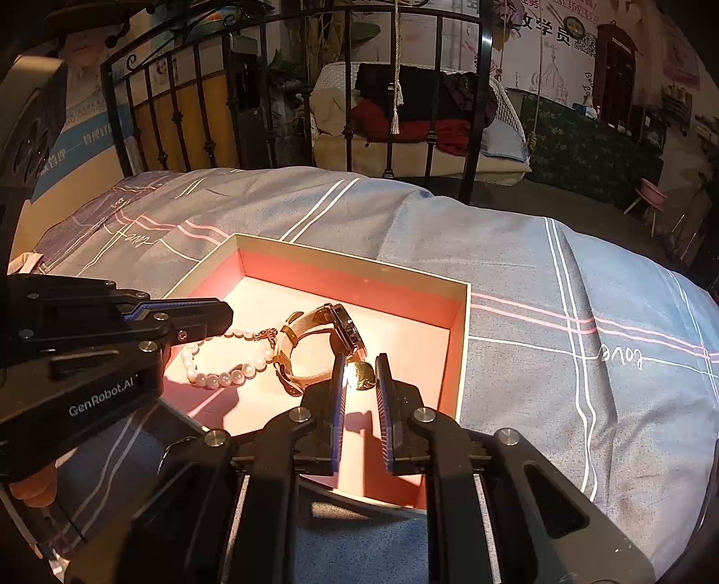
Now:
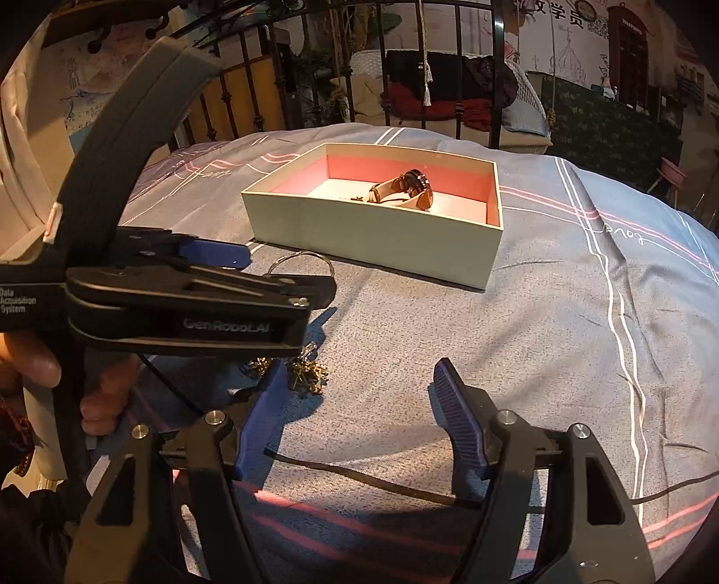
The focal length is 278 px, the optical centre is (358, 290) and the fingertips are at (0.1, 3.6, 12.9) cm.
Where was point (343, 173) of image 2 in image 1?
[262, 272]
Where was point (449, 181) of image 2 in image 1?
[399, 300]
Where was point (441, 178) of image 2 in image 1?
[389, 295]
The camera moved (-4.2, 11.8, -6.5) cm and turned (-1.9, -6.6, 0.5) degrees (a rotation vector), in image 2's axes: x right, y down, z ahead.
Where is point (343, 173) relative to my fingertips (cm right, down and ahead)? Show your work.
In image 1: (262, 272)
Lens distortion: too large to triangulate
Depth by eye: about 31.4 cm
Right of the camera: about -1.7 cm
Down from the camera: about -14.2 cm
Offset = (right, down, depth) - fingertips = (-1.7, -14.2, 31.4) - (0.1, 3.6, 12.9) = (-1.8, -17.8, 18.5) cm
Between the fingers? no
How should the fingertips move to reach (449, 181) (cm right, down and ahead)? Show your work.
In image 1: (399, 300)
Lens distortion: too large to triangulate
Depth by eye: about 27.1 cm
Right of the camera: about 9.8 cm
Down from the camera: about -11.8 cm
Offset = (right, down, depth) - fingertips = (9.8, -11.8, 27.1) - (0.1, 3.6, 12.9) = (9.7, -15.4, 14.2) cm
Between the fingers? no
